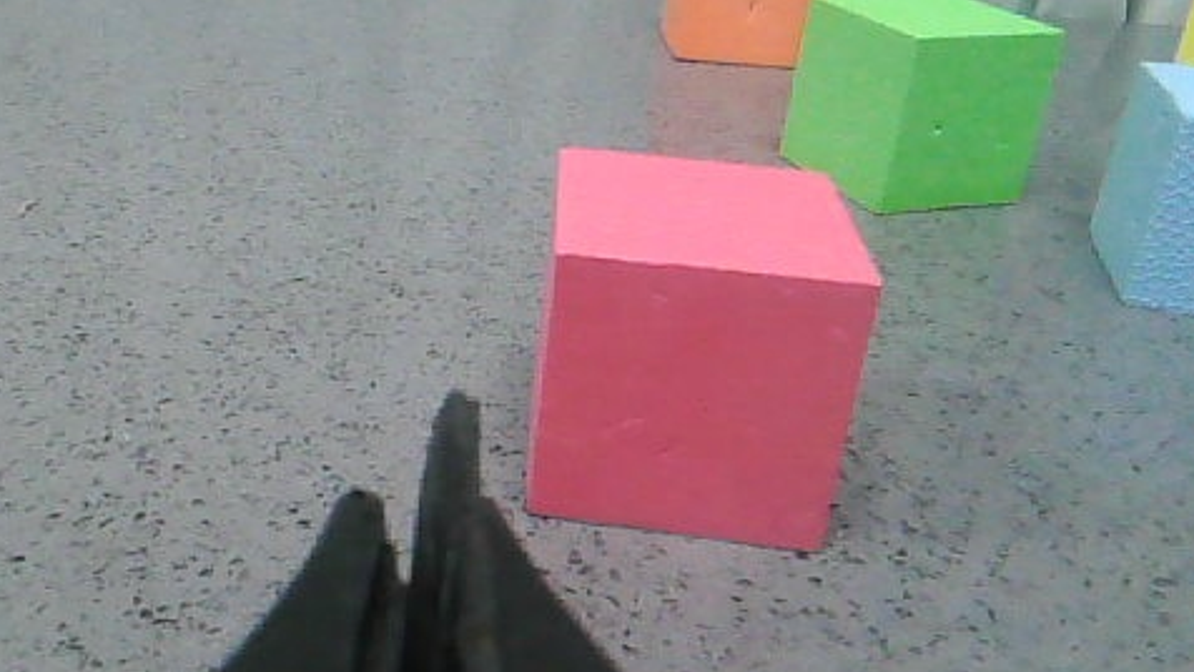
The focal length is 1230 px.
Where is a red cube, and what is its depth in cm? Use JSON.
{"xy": [701, 344], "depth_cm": 23.4}
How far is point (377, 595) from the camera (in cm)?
10.4
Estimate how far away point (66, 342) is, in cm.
30.9
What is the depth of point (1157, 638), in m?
0.234
